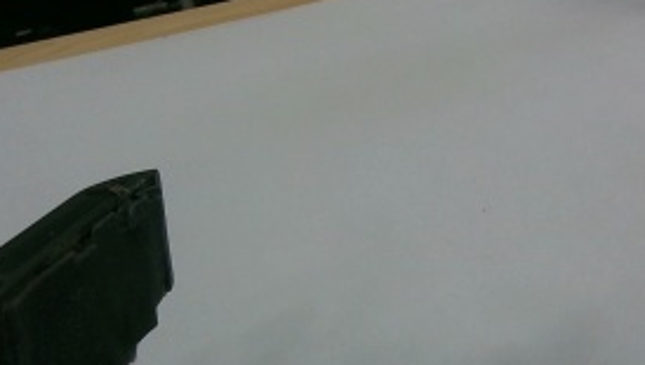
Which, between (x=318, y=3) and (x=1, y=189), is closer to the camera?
(x=1, y=189)

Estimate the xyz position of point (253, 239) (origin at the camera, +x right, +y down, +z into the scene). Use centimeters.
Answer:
(-2.9, 2.4, 22.1)

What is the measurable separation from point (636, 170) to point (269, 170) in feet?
0.580

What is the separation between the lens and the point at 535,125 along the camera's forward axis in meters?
0.263

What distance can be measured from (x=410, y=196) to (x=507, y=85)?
0.115 m

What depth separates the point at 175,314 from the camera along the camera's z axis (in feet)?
0.640

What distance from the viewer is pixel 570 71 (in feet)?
0.992

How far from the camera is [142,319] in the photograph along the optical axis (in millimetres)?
83

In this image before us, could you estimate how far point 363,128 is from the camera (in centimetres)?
27.6

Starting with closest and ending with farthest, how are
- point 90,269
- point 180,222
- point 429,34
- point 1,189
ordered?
point 90,269 → point 180,222 → point 1,189 → point 429,34

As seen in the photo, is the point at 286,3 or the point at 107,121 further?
the point at 286,3

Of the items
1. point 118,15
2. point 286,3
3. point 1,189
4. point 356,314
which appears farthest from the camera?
point 118,15

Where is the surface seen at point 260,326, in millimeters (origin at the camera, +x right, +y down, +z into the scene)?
(-22, 51, 187)

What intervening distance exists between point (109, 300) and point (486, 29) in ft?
1.124

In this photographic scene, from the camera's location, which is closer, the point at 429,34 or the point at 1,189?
the point at 1,189

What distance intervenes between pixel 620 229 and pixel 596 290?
0.037m

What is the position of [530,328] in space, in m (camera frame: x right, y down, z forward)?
(0.073, 0.051, 0.174)

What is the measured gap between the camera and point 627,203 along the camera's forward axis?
0.703 feet

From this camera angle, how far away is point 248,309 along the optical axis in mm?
193

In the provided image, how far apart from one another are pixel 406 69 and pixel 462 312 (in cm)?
18.3

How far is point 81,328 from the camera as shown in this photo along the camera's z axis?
70 millimetres

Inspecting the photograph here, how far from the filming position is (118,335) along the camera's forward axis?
0.077m

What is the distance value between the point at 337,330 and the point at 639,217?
0.452 ft
